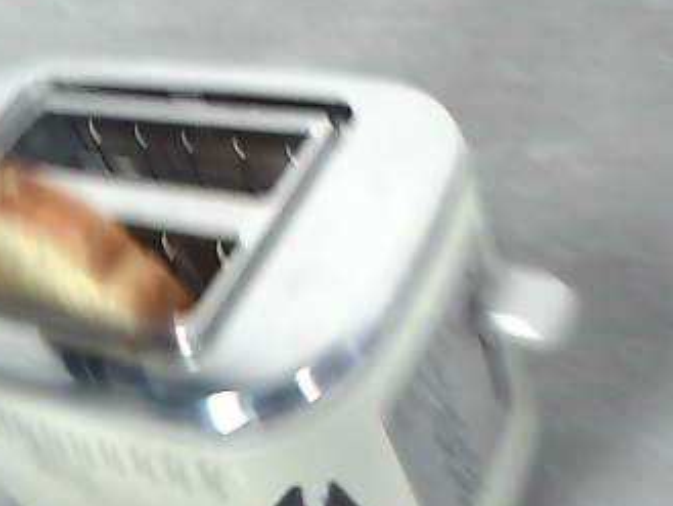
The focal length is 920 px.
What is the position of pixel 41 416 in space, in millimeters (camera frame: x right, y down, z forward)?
(-102, 57, 314)

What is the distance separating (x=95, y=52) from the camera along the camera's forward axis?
32.50 inches

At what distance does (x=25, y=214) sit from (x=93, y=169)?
111 millimetres

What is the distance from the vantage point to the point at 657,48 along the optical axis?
0.606m

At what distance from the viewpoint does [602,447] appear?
42.0 centimetres

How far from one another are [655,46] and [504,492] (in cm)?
35.1

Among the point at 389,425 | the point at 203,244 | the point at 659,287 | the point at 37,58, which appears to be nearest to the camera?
the point at 389,425

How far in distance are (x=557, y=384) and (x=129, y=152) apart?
0.231 metres

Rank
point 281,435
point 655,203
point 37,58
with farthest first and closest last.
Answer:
point 37,58 > point 655,203 > point 281,435

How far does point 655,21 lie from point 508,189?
169 mm

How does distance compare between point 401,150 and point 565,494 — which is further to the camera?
point 565,494

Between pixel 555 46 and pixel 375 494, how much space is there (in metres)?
0.427

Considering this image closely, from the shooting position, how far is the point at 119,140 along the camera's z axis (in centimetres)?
37.6

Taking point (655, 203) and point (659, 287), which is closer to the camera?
point (659, 287)

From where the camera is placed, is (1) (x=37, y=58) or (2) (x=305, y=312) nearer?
(2) (x=305, y=312)

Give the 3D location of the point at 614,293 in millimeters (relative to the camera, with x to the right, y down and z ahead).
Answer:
(143, 21, 480)

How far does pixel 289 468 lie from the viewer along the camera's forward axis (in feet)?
0.894

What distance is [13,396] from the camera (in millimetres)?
310

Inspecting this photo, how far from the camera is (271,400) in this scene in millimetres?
259

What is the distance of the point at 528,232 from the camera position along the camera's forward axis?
0.528m

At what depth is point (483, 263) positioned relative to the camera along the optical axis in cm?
32.1

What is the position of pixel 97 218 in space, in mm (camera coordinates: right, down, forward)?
(-73, -11, 283)

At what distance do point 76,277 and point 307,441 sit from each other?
94 millimetres
